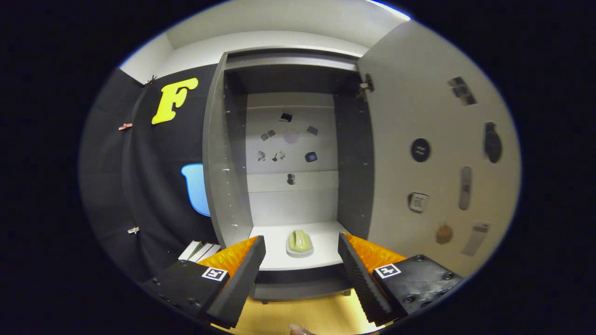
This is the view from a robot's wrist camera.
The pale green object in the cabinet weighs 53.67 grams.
Operator: Which one's further back, the open cabinet at <224, 153> or the point at <346, 175>?
Robot: The point at <346, 175>
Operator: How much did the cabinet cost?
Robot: The photo can't tell us what the cabinet cost.
Operator: The cabinet door at <419, 153>: less than 100 mm from camera? Write 1 for yes and 0 for no.
Robot: 0
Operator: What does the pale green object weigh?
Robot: The pale green object weighs 53.67 grams.
Operator: Camera-to-point at <214, 125> range?
Robot: 258 mm
Operator: What is the Euclidean distance between the point at <266, 142> and the open cabinet at <224, 153>?
Robot: 241 mm
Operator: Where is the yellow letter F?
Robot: The yellow letter F is on the black fabric to the left of the cabinet.
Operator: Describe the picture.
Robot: A fisheye view shows a gripper with two orange-and-black fingers facing an open cabinet that holds a pale green object, with black fabric and a yellow letter F on the left.
